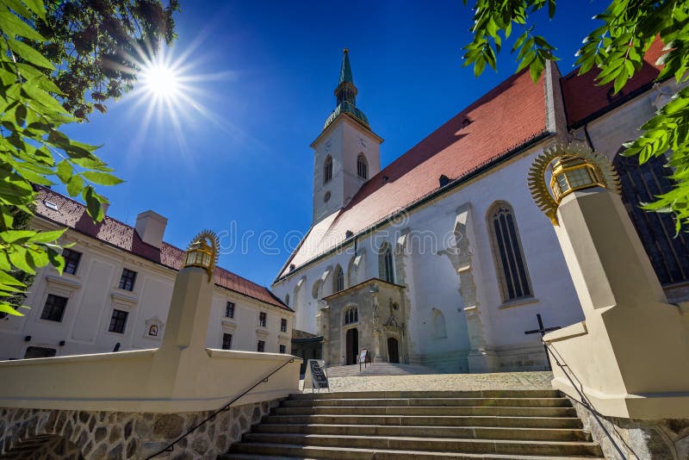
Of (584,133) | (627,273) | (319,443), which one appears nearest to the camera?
(627,273)

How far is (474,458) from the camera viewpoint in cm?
417

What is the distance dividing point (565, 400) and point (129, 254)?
1717 centimetres

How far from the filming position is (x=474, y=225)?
655 inches

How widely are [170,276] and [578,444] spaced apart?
17.8 metres

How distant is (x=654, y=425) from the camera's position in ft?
9.60

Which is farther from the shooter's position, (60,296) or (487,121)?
(487,121)

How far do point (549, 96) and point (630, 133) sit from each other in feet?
13.2

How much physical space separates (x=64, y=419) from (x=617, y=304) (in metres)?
8.73

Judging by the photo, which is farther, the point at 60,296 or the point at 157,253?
the point at 157,253

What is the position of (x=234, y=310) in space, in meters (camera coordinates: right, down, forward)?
(-6.92, 5.07, 20.27)

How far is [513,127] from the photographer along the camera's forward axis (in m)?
17.8

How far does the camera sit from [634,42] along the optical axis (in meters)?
2.03

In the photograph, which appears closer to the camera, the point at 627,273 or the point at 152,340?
the point at 627,273

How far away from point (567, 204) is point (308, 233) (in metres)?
33.1

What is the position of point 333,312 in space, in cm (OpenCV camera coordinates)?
(-71, 544, 2128)

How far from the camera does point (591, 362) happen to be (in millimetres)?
3744

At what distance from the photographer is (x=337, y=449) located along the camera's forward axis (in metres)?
4.95

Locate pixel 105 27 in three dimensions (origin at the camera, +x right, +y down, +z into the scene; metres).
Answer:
(-3.28, -2.77, 4.41)

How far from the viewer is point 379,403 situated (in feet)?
20.7

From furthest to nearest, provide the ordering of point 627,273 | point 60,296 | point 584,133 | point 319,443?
point 584,133 → point 60,296 → point 319,443 → point 627,273

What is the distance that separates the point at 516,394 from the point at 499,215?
11981 millimetres

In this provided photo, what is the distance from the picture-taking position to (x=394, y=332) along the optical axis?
18.0 meters
